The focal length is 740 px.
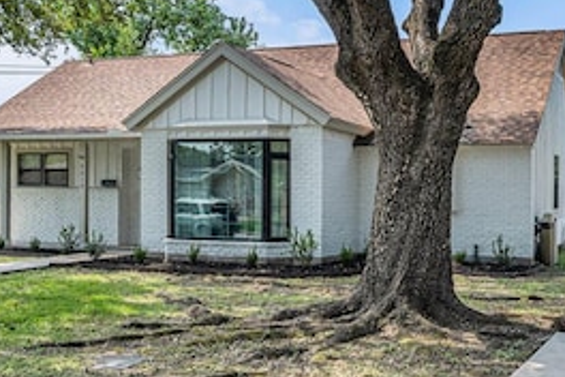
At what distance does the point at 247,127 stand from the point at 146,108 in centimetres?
218

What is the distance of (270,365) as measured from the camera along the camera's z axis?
6.16 m

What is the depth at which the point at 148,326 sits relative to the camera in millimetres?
7959

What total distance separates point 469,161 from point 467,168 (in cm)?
14

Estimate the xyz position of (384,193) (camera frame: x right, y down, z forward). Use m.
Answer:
(1.06, 0.06, 7.60)

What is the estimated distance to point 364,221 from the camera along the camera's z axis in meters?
15.4

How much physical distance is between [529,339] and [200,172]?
8859mm

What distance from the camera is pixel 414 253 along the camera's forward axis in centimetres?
743

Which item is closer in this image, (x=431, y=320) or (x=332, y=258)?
(x=431, y=320)

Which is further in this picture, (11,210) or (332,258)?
(11,210)

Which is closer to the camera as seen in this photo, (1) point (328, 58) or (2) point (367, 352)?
(2) point (367, 352)

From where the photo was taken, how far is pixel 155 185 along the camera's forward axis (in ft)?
50.4

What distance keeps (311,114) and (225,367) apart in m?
8.04

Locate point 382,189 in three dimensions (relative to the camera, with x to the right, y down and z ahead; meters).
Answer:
(1.05, 0.01, 7.67)

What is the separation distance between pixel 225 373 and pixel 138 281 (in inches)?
257

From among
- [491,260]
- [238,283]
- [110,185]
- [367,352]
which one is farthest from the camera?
[110,185]

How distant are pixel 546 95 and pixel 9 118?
12293mm

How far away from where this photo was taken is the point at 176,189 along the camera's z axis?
1491cm

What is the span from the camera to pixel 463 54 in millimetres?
7388

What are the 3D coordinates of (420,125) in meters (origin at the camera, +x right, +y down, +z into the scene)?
(1.42, -0.65, 7.51)

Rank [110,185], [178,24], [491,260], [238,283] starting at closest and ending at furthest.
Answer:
1. [238,283]
2. [491,260]
3. [110,185]
4. [178,24]

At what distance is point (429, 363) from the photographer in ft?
20.0

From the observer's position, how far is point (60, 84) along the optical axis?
19679 mm
